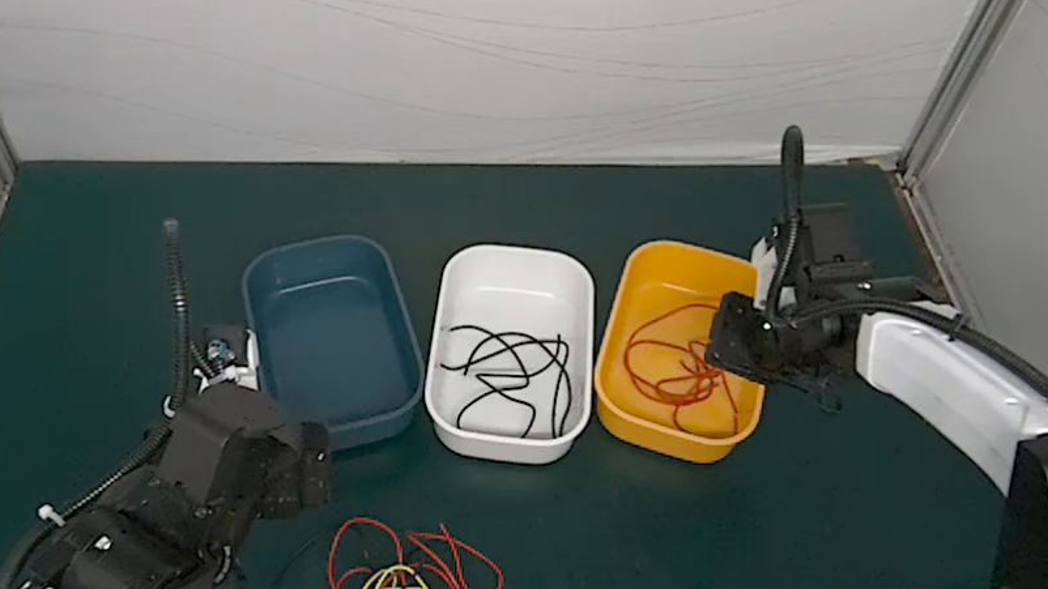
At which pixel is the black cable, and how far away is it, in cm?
(505, 363), 104.2 cm
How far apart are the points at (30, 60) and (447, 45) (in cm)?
49.7
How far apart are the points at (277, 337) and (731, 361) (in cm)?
48.4
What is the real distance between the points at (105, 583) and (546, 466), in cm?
52.4
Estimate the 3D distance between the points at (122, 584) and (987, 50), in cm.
108.9
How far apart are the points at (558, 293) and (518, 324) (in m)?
0.058
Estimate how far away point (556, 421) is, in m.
0.951
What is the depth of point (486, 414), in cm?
99.0
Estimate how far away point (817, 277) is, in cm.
74.9
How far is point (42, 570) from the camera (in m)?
0.533
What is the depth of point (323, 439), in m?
0.724
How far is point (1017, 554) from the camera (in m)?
0.506
